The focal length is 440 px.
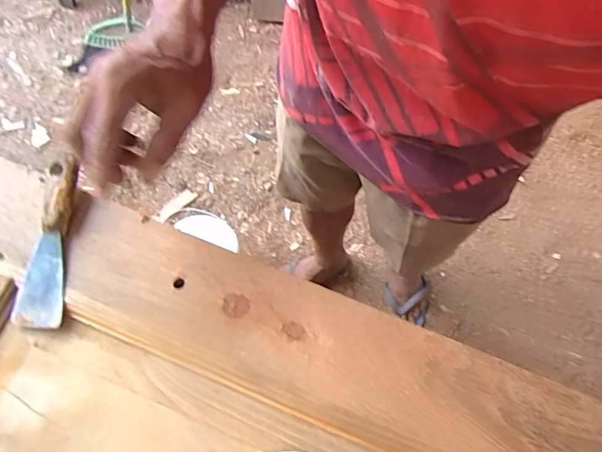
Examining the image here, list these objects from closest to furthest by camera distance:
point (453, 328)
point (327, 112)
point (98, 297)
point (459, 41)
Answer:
1. point (459, 41)
2. point (98, 297)
3. point (327, 112)
4. point (453, 328)

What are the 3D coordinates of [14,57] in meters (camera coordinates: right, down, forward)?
(-0.971, -0.567, 1.568)

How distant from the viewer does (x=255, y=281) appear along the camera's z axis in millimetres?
418

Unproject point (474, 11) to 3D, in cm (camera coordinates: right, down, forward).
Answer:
(9.8, -12.1, 25.3)

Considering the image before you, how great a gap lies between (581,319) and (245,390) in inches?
44.20

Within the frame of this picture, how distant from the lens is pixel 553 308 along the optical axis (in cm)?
118.6

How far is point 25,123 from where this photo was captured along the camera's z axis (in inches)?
56.93

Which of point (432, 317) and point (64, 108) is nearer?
point (432, 317)

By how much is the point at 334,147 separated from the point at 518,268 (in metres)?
0.897

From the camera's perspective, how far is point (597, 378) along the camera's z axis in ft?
3.660

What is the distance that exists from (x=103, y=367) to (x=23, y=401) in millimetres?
69

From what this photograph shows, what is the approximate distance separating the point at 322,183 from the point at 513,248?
80.1 centimetres

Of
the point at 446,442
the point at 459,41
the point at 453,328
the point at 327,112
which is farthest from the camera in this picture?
the point at 453,328

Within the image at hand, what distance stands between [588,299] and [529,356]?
23.9cm

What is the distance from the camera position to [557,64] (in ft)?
0.900

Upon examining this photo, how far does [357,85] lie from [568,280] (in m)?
1.098

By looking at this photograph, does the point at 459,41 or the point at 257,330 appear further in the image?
the point at 257,330

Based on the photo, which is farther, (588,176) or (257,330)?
(588,176)

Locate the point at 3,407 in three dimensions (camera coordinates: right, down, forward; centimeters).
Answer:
(-26.2, 16.0, 39.4)

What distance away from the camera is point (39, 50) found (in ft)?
5.107

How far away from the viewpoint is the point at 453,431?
0.369 meters

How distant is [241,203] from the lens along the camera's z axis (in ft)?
4.347

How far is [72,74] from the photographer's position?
4.978 feet
